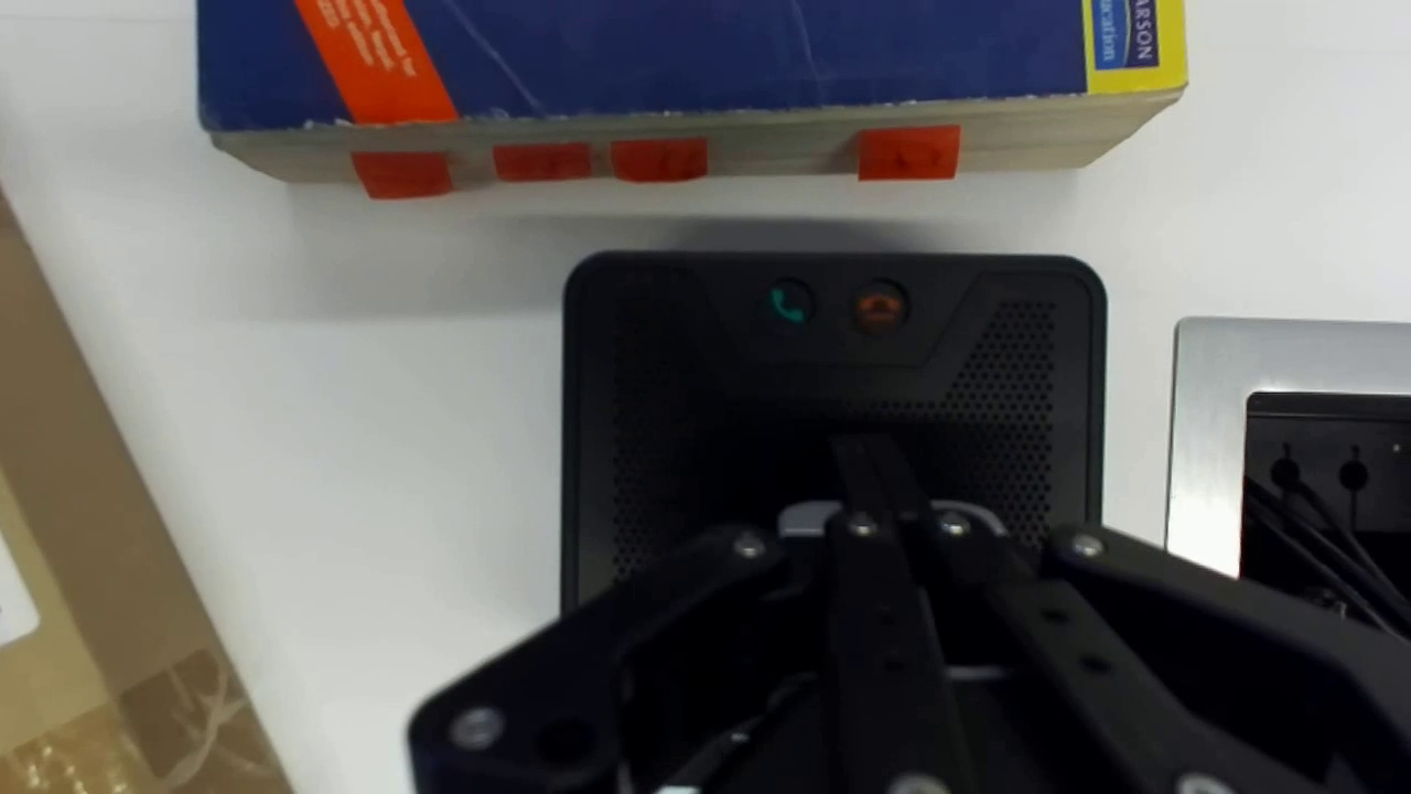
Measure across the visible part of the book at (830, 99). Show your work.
Real size ≈ 24.2 cm
Endpoints: (197, 99), (1177, 99)
Apparent size = 1177 − 197 = 980 px
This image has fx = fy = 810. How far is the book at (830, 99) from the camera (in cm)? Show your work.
Distance = focal length × real size / apparent size = 810 × 24.2 / 980 = 20.0 cm
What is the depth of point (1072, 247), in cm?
24.7
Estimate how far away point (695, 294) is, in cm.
17.8
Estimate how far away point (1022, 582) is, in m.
0.10
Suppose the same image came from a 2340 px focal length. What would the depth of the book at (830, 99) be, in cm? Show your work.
Distance = focal length × real size / apparent size = 2340 × 24.2 / 980 = 57.8 cm
